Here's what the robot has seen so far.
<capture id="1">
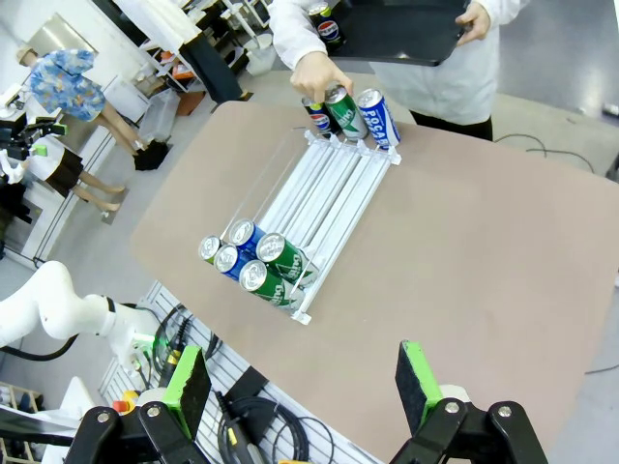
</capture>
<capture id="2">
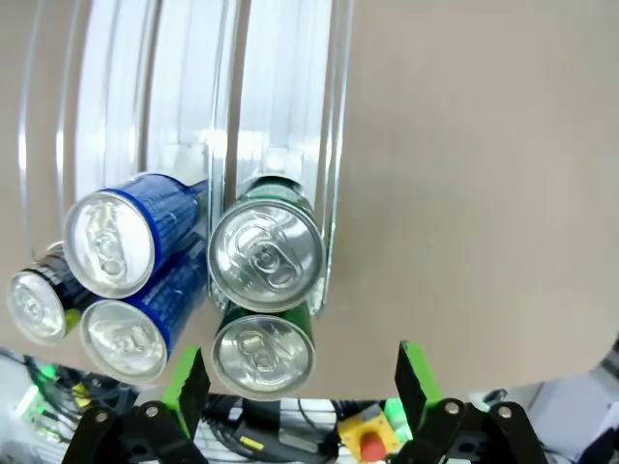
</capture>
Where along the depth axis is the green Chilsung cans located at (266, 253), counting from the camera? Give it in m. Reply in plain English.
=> 0.15 meters.
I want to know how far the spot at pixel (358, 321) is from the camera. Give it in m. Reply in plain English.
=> Close to 0.32 meters.
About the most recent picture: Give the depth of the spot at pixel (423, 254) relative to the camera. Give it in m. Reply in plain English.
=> Estimated at 0.31 meters.
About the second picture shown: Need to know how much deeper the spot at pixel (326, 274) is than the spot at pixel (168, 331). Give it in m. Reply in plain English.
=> By about 0.14 meters.
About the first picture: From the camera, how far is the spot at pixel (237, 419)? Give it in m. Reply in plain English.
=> 0.72 meters, roughly.
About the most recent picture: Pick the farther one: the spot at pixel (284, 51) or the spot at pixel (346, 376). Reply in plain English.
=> The spot at pixel (346, 376) is more distant.
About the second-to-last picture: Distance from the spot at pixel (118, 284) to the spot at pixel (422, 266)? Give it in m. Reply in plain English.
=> Estimated: 2.60 meters.
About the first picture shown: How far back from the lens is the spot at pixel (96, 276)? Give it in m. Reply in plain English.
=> The spot at pixel (96, 276) sits about 2.75 meters away.
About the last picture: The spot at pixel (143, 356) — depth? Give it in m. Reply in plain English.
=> 0.16 meters.
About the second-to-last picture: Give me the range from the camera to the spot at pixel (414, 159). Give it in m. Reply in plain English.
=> 0.67 meters, roughly.
